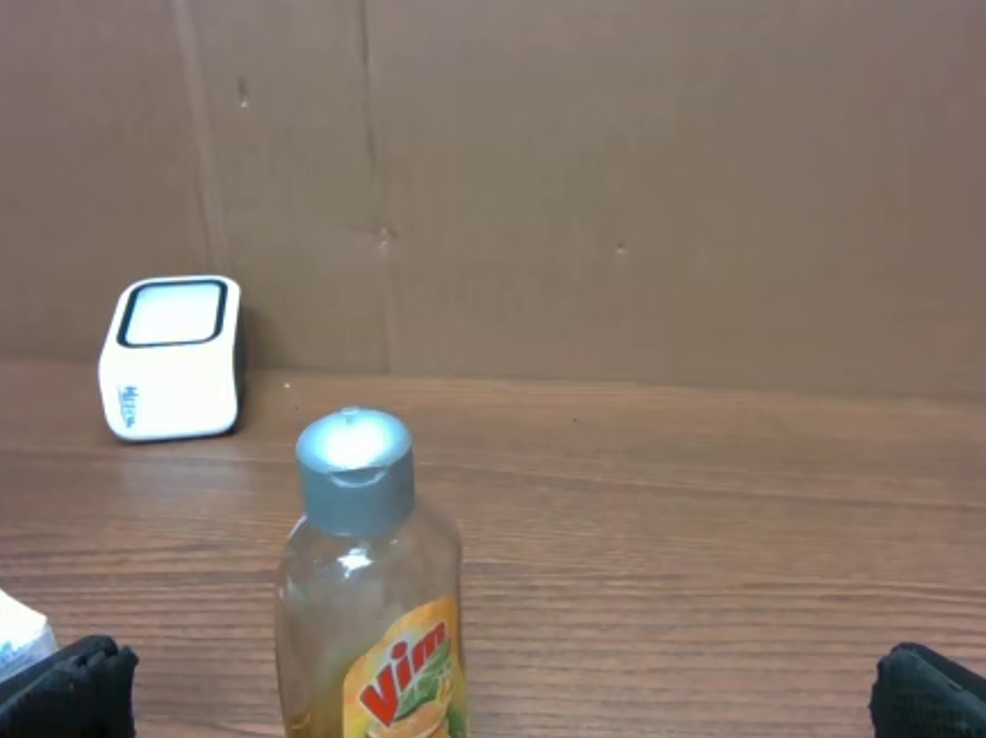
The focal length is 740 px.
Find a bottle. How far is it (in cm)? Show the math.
Location: (370, 625)
Opposite edges: (276, 620), (456, 611)
Apparent size = √((456 − 276)² + (620 − 611)²) = 180 px
Actual size ≈ 5.3 cm
Distance = focal length × actual size / apparent size = 740 × 5.3 / 180 = 21.8 cm
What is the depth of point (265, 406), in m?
0.58
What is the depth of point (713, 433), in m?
0.55
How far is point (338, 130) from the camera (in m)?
0.56
